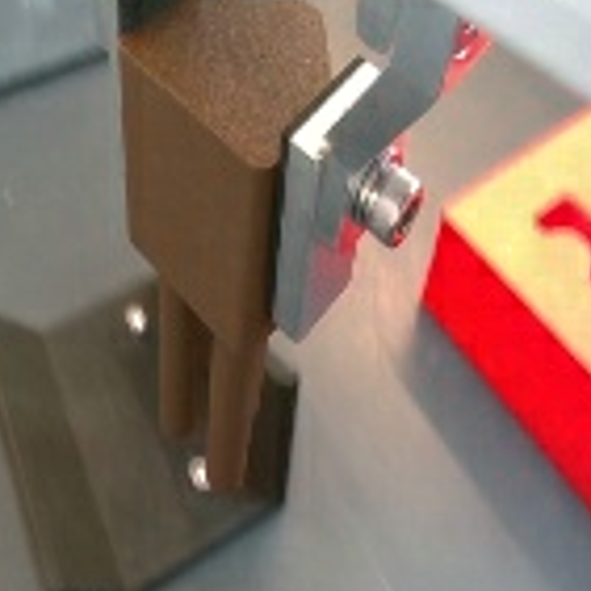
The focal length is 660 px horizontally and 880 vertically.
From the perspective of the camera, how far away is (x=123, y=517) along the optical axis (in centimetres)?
27.6

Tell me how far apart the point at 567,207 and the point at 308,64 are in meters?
0.242

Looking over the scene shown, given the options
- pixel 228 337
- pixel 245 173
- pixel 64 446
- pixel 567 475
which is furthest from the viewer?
pixel 567 475

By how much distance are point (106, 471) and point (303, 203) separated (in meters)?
0.205

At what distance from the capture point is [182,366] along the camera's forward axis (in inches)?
6.86

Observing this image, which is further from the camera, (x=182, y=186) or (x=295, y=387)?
(x=295, y=387)

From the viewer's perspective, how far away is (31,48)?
43.4 centimetres

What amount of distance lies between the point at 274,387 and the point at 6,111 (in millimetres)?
277

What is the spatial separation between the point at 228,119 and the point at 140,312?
0.222m

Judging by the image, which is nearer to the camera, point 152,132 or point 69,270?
point 152,132

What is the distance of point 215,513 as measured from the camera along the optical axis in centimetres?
28.2

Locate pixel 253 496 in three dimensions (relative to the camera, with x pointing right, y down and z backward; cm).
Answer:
(-1.9, 6.7, -28.8)

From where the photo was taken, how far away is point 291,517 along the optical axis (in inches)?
11.50

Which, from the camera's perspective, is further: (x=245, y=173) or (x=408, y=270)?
(x=408, y=270)

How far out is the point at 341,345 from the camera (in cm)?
34.4

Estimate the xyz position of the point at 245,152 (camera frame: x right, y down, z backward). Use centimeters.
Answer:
(-0.9, -1.8, -11.4)

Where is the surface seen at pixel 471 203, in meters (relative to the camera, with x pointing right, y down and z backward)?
(0.082, -0.033, -0.329)

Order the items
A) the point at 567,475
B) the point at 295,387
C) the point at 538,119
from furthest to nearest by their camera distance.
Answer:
the point at 538,119
the point at 567,475
the point at 295,387

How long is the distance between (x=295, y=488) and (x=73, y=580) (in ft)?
0.348

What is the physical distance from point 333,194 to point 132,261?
0.871ft

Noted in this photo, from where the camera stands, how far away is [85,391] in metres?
0.307

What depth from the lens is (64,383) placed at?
0.308m

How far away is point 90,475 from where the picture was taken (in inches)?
11.19
